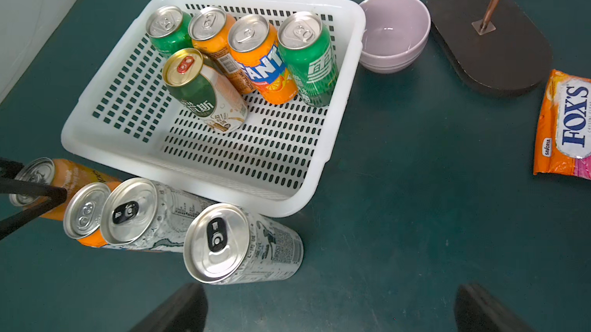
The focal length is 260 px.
If a conveyor moved the orange can at 251,38 sideways until it reached the gripper, would it carry the orange can at 251,38 left or right in the camera image?
=> Right
Suppose the image is a map with north at the top. Is the white Monster can at 238,248 north of the bright green can at 305,48?
=> No
Suppose a depth-based mist overlay is applied to the picture. Which of the orange can at 251,38 or the white Monster can at 238,248 would be hidden more by the mist?
=> The orange can
Suppose scene points in front of the lens get negative z values. Which object's z is the maximum of the two, the bright green can at 305,48 or the white Monster can at 238,248?
=> The white Monster can
